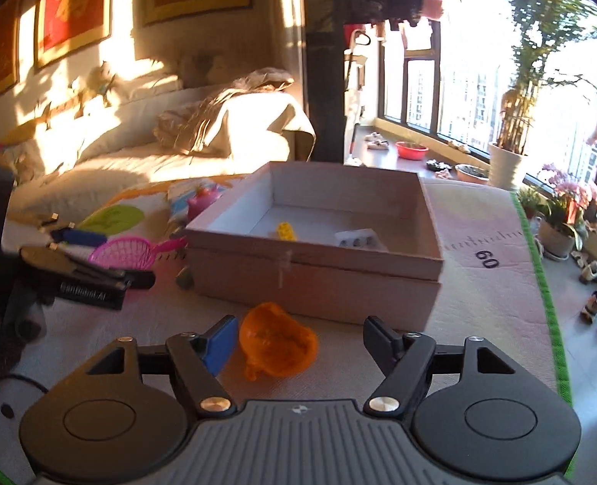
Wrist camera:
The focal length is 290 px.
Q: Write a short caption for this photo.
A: A robot gripper reaches toward an orange object in front of an open box in a sunlit living space.
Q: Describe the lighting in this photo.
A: Bright sunlight comes through the windows, overexposing the view outside and leaving strong patches of light and shadow in the room.
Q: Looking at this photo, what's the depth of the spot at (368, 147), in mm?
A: 2944 millimetres
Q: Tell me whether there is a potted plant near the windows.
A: Yes, there are potted plants near the windows.
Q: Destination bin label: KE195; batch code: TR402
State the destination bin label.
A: The destination bin label is KE195.
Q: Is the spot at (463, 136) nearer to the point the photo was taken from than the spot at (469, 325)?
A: no
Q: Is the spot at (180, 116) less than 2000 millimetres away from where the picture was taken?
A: yes
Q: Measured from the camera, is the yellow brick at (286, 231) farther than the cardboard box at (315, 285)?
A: yes
